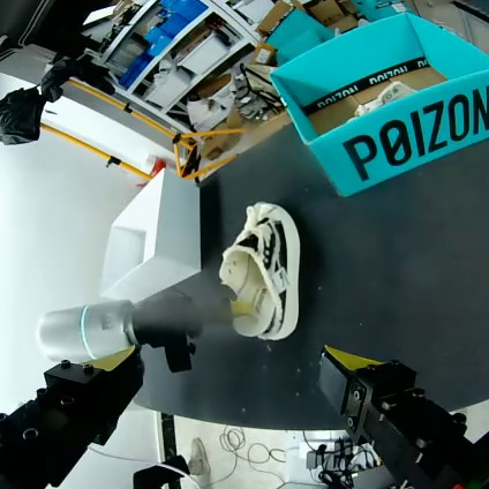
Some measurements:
Operator: Suppose the fingers open to 30 cm. Is the shoe at (x=271, y=271) too wide to slip between them?
Robot: no
Operator: To place the shoebox at (x=415, y=121) at the shoe at (x=271, y=271), would a person move it down or up in the picture?
Robot: down
Operator: For a robot that picked up the shoe at (x=271, y=271), which way would it carry it to reach the shoebox at (x=415, y=121), left or right in the frame?
Robot: right
